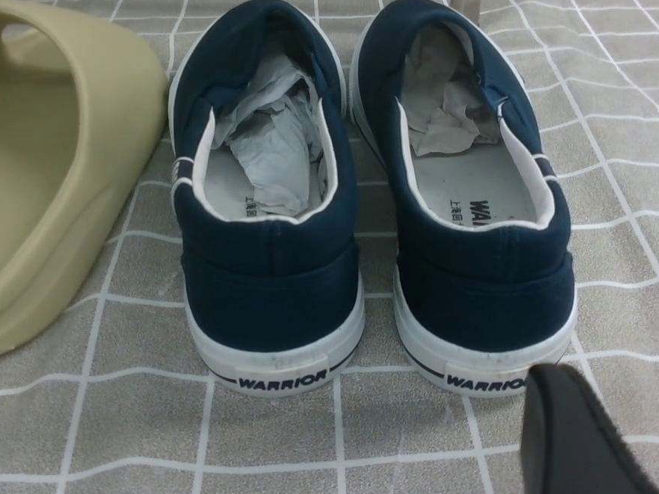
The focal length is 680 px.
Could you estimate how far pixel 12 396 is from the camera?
0.865 ft

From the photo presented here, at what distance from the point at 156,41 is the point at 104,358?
271 millimetres

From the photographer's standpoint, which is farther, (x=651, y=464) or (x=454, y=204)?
(x=454, y=204)

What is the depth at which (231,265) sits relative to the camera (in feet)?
0.733

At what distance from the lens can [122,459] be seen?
24.1cm

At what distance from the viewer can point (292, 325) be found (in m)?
0.234

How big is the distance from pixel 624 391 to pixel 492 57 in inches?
5.85

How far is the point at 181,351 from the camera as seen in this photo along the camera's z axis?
27.6cm

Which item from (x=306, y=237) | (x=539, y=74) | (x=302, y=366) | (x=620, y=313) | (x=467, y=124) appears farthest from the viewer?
(x=539, y=74)

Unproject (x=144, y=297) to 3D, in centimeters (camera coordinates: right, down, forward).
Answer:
(-7.9, 2.2, 29.7)

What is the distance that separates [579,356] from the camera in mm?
269

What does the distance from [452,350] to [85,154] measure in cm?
18.0

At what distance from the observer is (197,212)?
229mm

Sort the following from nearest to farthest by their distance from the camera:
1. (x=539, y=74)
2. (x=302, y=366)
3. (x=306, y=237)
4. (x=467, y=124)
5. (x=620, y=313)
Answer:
(x=306, y=237) → (x=302, y=366) → (x=620, y=313) → (x=467, y=124) → (x=539, y=74)

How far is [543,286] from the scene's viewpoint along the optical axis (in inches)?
8.71

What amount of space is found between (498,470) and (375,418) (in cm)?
4.7

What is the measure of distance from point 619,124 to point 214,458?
11.05 inches

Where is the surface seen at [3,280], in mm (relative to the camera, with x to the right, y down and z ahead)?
(-123, 13, 264)

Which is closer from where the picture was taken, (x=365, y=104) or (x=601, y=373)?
(x=601, y=373)

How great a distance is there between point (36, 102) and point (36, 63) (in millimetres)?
39

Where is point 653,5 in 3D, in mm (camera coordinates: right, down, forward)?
(241, -179, 508)

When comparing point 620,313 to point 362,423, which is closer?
point 362,423

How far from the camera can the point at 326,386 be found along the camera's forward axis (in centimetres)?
26.4
